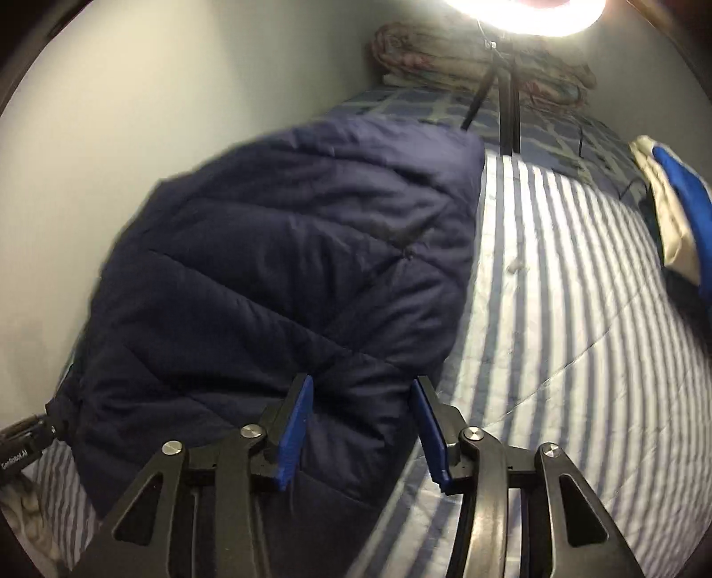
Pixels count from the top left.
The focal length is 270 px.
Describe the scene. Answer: A dark navy quilted item lies spread over a striped cloth beside a pale wall. Two dark gripper jaws with blue pads reach in from the bottom. Behind, there is folded patterned fabric and a bright light on a stand.
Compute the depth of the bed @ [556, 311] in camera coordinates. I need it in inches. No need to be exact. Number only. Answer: 6
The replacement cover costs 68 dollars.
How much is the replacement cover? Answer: 68 dollars
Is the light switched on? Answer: Yes, it's glowing.
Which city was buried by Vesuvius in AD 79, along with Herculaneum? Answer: Pompeii
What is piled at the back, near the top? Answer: Folded patterned fabric
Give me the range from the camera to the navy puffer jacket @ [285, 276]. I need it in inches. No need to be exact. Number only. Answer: 5
